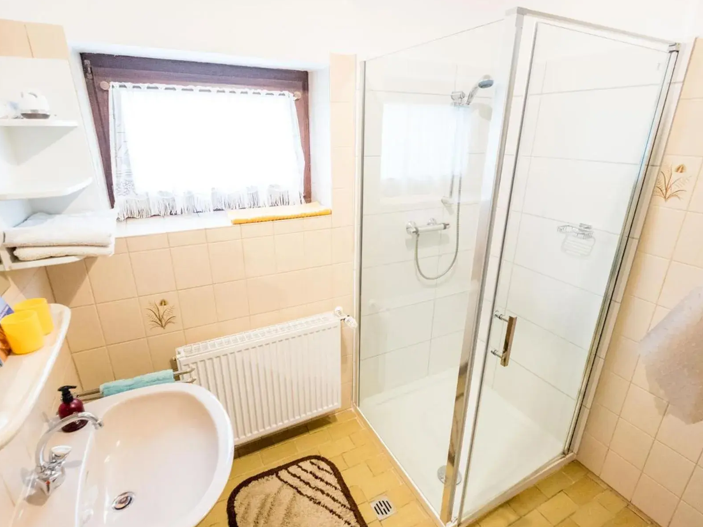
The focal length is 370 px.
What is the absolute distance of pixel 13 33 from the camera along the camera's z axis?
107cm

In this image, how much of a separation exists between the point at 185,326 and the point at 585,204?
175cm

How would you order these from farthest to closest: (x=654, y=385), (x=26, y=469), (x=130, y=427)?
(x=654, y=385) > (x=130, y=427) > (x=26, y=469)

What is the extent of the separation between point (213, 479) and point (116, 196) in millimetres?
1132

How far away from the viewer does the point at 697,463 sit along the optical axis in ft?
4.46

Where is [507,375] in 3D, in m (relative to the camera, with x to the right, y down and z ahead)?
(0.81, 0.58, 1.88)

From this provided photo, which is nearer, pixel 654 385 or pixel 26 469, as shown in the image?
pixel 26 469

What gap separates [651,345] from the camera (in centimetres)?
141

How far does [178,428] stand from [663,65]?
2.03 m

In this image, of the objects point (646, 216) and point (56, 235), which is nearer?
point (56, 235)

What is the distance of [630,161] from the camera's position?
137 centimetres

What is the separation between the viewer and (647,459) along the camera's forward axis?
59.9 inches

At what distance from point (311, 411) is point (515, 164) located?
1.50 meters

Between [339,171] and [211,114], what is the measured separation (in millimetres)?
578

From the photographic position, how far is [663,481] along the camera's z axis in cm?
148

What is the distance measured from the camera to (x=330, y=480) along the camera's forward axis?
171 cm

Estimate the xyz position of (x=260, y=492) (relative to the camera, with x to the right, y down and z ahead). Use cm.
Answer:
(-41, 104, 166)

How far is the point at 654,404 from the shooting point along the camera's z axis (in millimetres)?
1454

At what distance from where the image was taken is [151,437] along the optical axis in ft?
3.90

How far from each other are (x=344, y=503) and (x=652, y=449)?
1.31 m

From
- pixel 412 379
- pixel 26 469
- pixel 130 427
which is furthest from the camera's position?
pixel 412 379

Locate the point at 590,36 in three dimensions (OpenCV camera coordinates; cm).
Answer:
(74, -70, 113)

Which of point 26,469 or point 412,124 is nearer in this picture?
point 26,469
